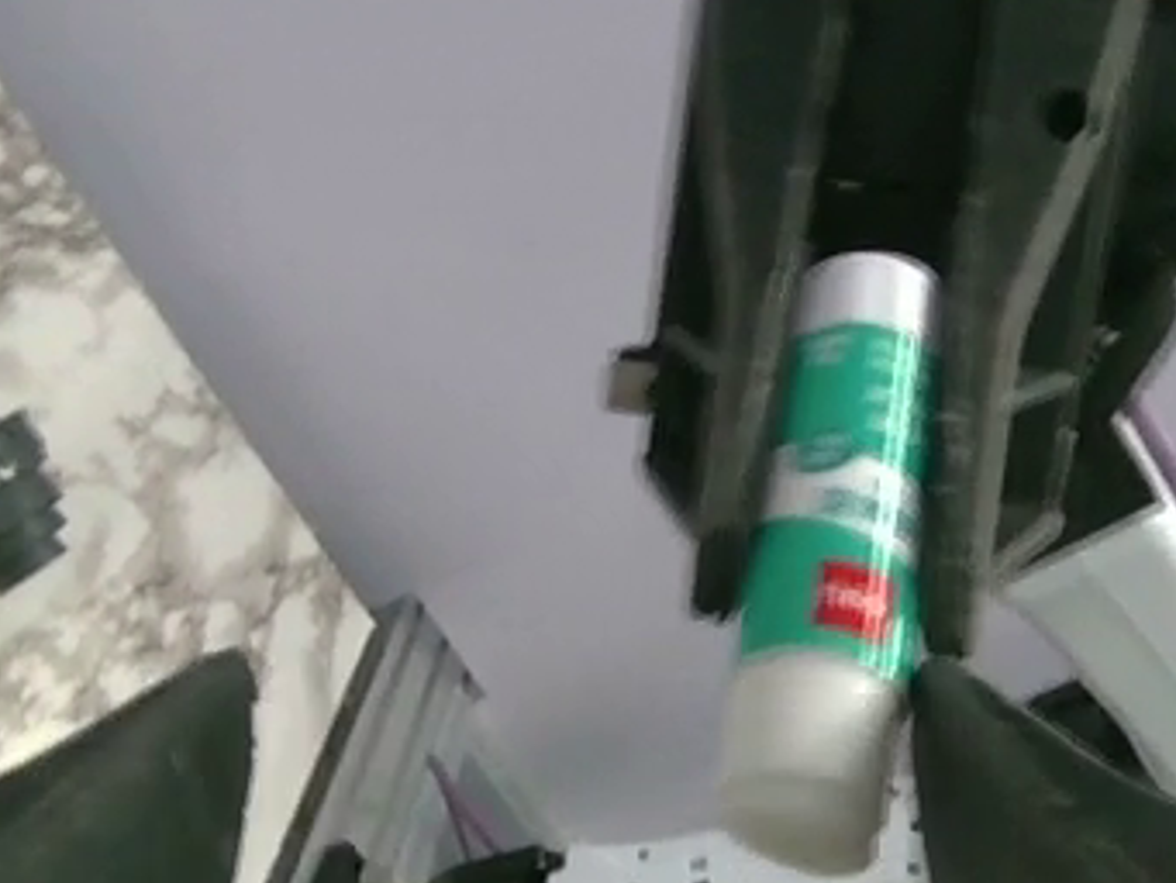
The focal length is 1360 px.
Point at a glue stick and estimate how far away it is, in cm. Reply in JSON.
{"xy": [825, 622], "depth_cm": 14.0}
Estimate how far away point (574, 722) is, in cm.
92.6
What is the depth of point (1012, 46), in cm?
18.9
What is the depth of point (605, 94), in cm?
70.1
